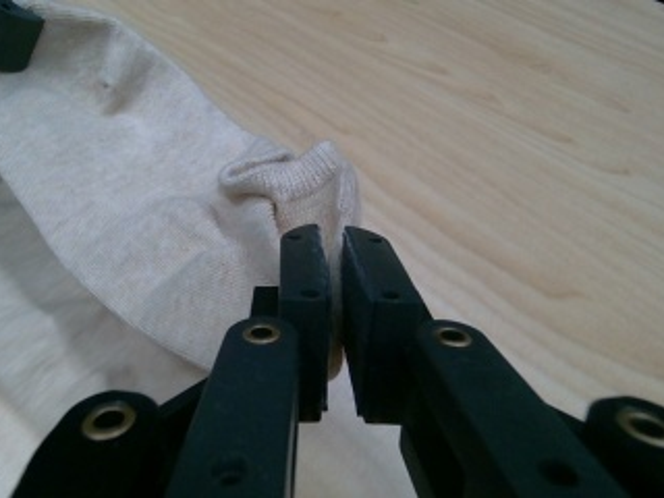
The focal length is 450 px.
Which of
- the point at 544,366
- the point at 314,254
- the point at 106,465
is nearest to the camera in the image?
the point at 106,465

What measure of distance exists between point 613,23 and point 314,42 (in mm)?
238

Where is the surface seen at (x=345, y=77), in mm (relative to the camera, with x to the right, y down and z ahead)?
(8, -103, 273)

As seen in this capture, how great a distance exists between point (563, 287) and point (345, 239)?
141mm

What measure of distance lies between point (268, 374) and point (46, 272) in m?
0.148

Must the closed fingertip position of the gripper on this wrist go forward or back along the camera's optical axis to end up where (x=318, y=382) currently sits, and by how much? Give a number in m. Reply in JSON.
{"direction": "back", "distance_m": 0.035}

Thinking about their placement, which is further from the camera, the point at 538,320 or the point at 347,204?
the point at 538,320

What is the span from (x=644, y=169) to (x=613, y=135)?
0.090ft

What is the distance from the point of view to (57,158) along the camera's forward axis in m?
0.140

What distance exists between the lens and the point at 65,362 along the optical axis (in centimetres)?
14.9

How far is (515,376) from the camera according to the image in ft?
0.211

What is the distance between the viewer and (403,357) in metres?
0.077

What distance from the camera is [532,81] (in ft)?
0.976

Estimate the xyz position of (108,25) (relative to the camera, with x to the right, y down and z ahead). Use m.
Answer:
(-0.081, -0.081, 0.155)

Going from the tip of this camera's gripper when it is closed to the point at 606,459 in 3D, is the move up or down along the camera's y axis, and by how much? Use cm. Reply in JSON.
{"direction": "down", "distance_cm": 1.7}

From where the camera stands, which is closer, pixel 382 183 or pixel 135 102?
pixel 135 102

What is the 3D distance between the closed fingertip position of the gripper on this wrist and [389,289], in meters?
0.035

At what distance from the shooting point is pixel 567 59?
32.0 cm

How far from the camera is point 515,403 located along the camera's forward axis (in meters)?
0.059

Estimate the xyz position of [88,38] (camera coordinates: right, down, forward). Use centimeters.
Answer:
(-8.8, -7.6, 15.4)

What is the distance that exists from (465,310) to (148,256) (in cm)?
12.7

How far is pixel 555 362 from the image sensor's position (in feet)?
0.585

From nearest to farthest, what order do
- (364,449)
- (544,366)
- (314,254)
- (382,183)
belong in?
1. (314,254)
2. (364,449)
3. (544,366)
4. (382,183)

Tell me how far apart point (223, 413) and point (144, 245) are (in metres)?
0.075

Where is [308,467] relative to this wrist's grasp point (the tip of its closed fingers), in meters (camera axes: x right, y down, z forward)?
(-0.007, 0.061, 0.029)

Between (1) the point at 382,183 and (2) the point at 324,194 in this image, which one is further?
(1) the point at 382,183

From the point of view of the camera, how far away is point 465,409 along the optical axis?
0.188 feet
